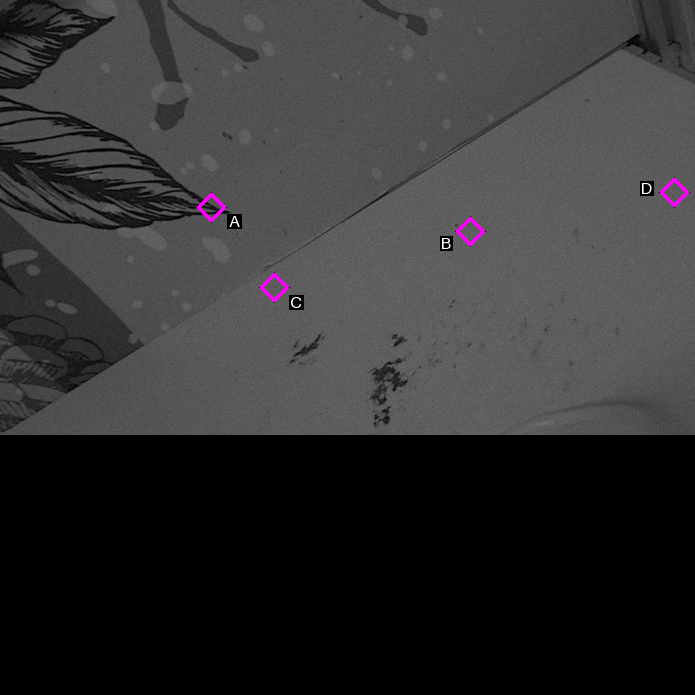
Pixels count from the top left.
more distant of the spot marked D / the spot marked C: the spot marked C
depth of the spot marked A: 22.9 inches
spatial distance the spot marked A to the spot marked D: 16.0 inches
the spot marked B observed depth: 16.3 inches
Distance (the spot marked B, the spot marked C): 7.3 inches
